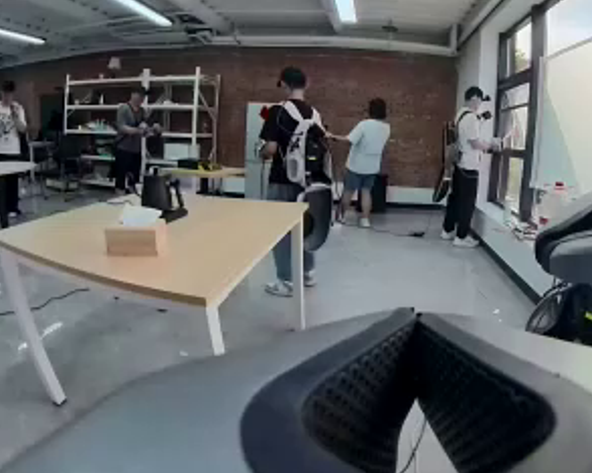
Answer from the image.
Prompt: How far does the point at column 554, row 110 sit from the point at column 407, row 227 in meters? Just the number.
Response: 2.30

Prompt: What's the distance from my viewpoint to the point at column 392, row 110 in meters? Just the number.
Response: 4.23

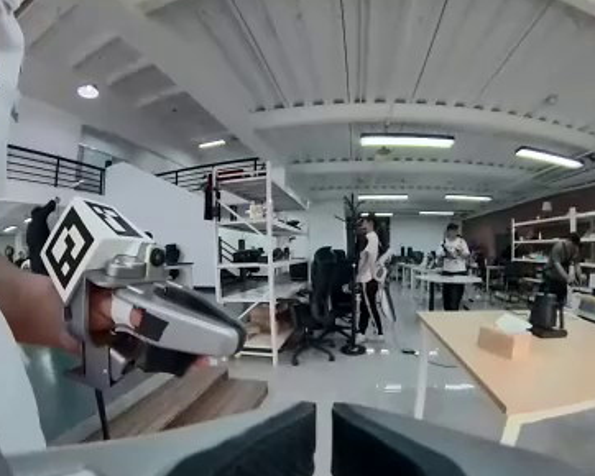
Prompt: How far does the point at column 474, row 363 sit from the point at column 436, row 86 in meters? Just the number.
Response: 2.78

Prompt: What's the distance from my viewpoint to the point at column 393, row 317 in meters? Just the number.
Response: 2.48

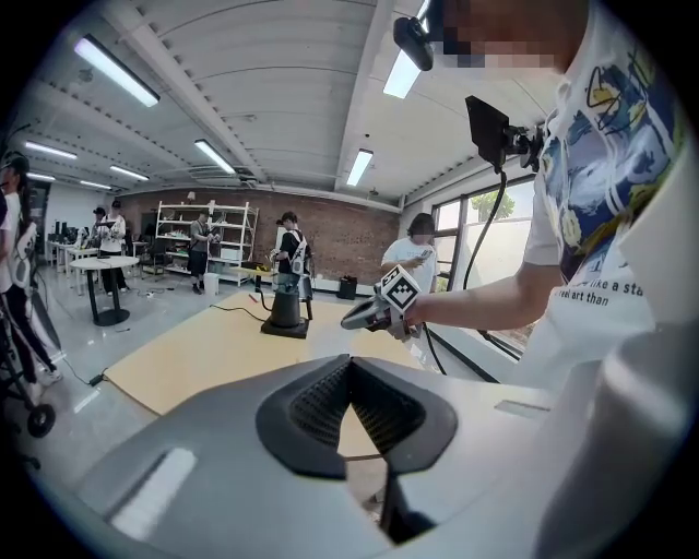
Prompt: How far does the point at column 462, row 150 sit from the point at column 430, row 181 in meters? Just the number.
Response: 1.18

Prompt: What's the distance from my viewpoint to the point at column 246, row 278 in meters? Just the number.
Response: 3.93

